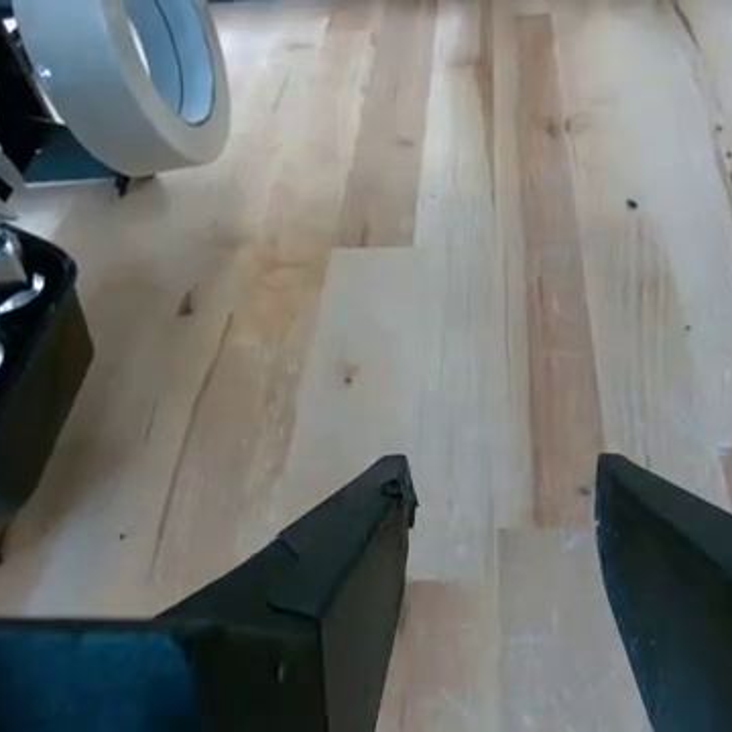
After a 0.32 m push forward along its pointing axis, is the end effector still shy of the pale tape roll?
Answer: nope
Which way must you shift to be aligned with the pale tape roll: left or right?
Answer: left
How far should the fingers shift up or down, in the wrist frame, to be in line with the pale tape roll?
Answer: 0.062 m up
